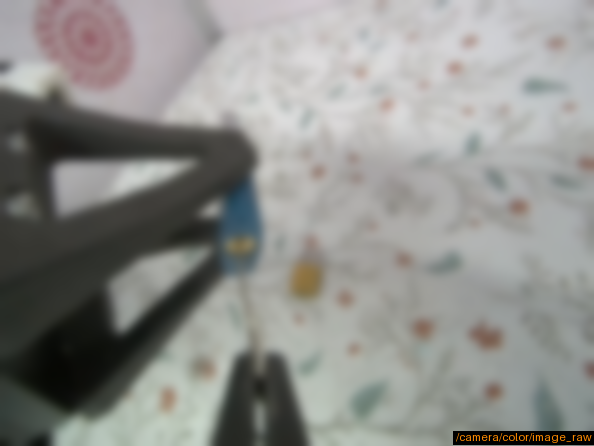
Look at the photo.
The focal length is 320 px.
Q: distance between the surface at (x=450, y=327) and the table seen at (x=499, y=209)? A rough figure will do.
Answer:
9 centimeters
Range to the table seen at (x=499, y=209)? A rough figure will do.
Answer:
26 centimeters
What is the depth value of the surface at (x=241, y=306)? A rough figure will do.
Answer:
31 centimeters
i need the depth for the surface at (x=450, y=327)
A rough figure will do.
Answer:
23 centimeters
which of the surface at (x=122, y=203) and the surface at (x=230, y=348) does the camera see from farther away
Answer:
the surface at (x=230, y=348)
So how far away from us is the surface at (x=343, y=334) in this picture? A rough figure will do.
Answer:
26 centimeters
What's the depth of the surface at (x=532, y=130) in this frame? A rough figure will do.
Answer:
28 centimeters
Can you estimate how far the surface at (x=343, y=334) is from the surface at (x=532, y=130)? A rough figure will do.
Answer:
22 centimeters
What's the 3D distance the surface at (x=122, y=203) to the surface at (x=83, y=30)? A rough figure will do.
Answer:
65 centimeters
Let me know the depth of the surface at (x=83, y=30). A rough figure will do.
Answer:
51 centimeters
